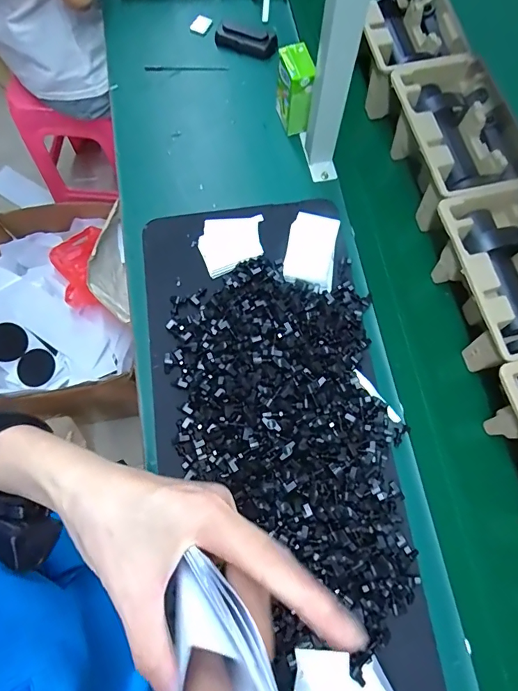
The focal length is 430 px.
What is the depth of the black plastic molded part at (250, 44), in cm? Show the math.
Edges: (214, 36), (278, 48)
Actual size ≈ 11.5 cm
Size in pixels = √((278 − 214)² + (48 − 36)²) = 65 px
Distance = focal length × actual size / size in pixels = 430 × 11.5 / 65 = 76.1 cm
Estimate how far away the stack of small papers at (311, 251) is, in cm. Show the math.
Edges: (334, 219), (320, 291)
Actual size ≈ 10.3 cm
Size in pixels = √((334 − 320)² + (291 − 219)²) = 73 px
Distance = focal length × actual size / size in pixels = 430 × 10.3 / 73 = 60.7 cm
